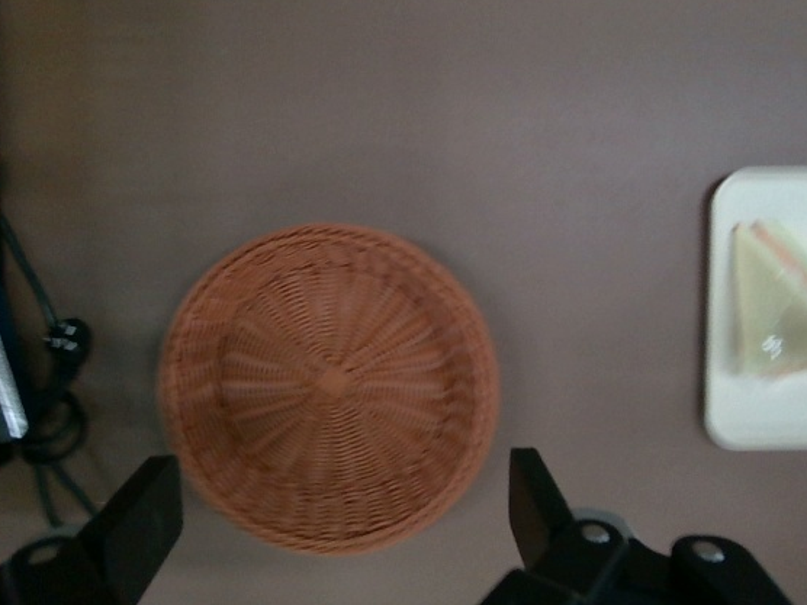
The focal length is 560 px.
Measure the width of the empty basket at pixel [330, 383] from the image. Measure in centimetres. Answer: 29.0 centimetres
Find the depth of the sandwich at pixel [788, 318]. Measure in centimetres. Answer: 53.4 centimetres, roughly.
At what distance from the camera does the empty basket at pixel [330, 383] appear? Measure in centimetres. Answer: 52.7 centimetres, roughly.
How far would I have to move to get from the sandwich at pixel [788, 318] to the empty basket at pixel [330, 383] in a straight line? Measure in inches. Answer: Around 17.3 inches, point to point.
